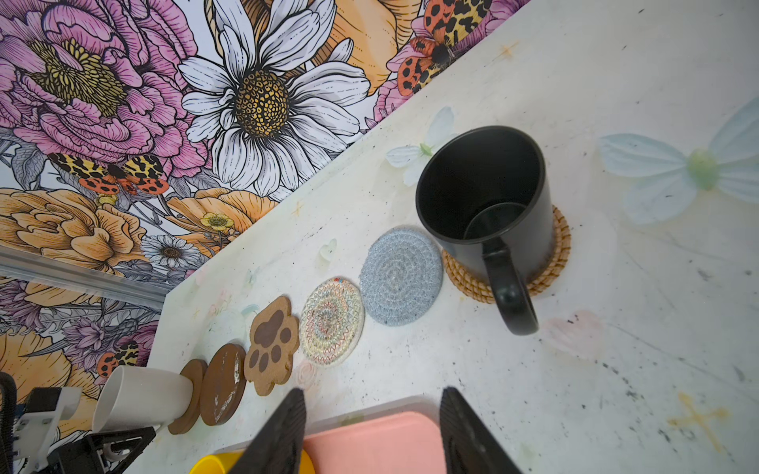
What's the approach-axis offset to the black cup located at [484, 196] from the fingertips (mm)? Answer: 169 mm.
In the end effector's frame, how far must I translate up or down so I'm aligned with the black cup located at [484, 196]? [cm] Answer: The gripper should go 2.1 cm up.
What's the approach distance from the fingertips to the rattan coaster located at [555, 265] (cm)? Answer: That'd be 12.3 cm.
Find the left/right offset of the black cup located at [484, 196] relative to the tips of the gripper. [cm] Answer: Probably 10.4 cm to the right.
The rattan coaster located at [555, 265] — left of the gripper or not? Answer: No.
